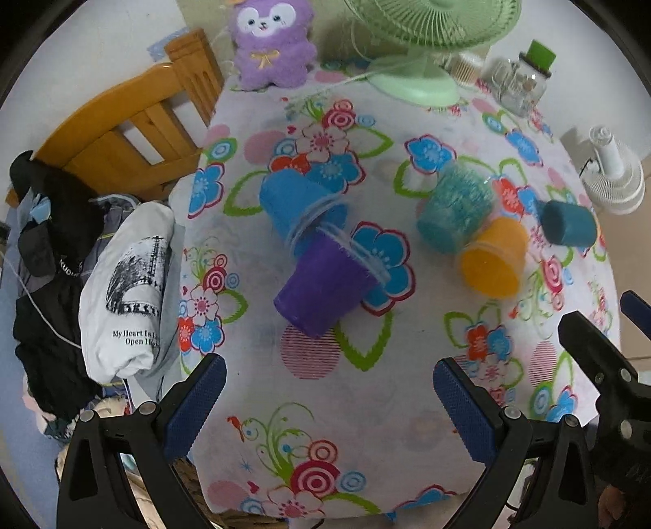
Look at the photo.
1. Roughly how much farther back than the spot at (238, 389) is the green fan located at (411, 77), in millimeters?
70 mm
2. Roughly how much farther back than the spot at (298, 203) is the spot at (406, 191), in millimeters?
69 mm
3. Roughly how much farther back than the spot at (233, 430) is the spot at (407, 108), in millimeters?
89 mm
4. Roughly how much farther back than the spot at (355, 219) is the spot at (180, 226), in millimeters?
197 mm
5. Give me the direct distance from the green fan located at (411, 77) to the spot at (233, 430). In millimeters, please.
559 mm
